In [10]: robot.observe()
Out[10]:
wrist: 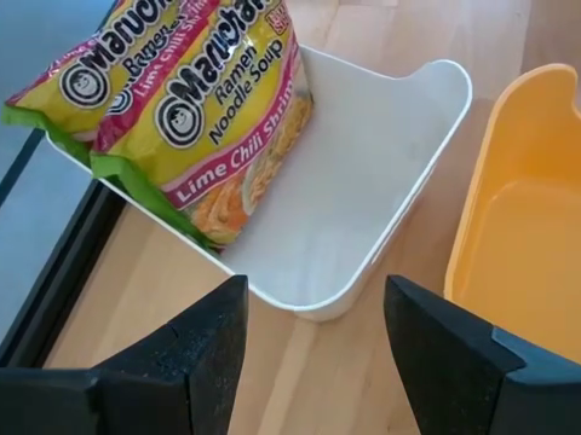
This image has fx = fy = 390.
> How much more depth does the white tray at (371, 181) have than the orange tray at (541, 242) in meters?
0.034
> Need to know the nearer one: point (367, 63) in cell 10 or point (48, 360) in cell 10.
point (48, 360) in cell 10
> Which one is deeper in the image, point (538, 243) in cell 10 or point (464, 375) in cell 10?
point (538, 243) in cell 10
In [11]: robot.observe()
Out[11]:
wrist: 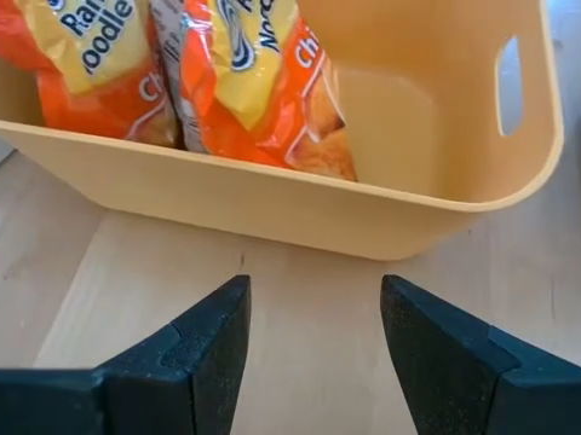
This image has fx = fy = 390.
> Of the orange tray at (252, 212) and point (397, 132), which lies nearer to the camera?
orange tray at (252, 212)
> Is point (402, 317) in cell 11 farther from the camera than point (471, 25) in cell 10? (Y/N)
N
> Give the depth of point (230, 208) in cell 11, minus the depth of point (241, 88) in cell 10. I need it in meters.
-0.058
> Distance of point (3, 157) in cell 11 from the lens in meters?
0.203
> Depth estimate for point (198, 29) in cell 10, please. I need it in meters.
0.194
